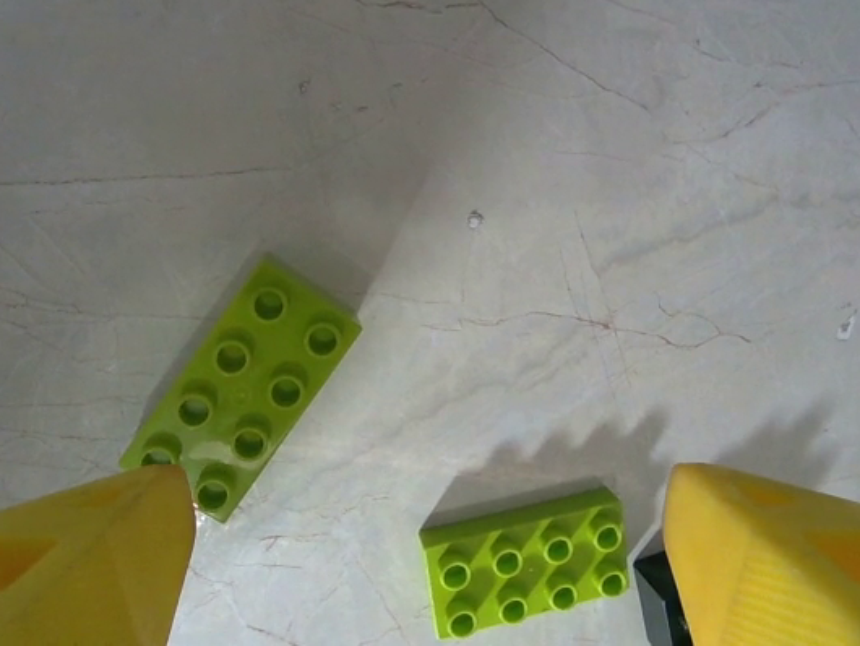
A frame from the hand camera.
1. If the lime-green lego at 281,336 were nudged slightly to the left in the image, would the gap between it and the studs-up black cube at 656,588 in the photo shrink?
No
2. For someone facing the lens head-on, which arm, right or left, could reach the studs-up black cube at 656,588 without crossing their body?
Left
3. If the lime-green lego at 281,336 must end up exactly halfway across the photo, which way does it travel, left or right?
Right
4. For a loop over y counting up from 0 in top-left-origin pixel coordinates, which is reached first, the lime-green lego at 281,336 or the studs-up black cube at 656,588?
The lime-green lego
